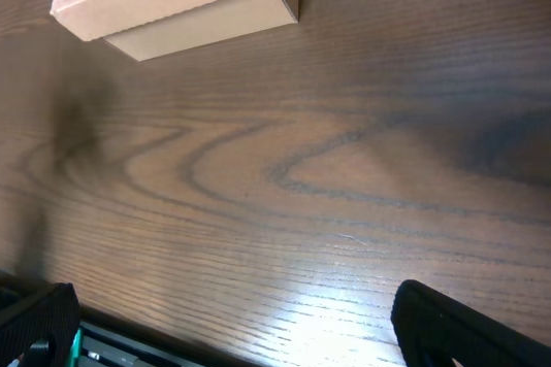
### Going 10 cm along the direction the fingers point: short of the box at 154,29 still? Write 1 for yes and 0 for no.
1

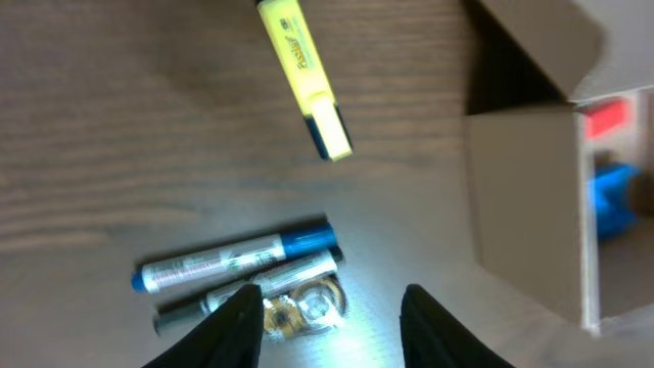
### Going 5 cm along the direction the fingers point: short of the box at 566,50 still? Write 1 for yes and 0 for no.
1

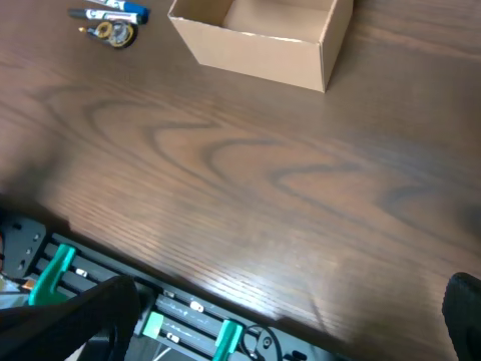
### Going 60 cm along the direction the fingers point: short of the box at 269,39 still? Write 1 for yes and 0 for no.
0

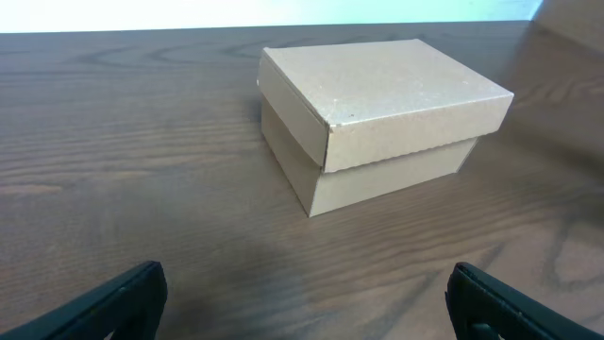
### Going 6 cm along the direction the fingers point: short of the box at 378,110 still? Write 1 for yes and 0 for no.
1

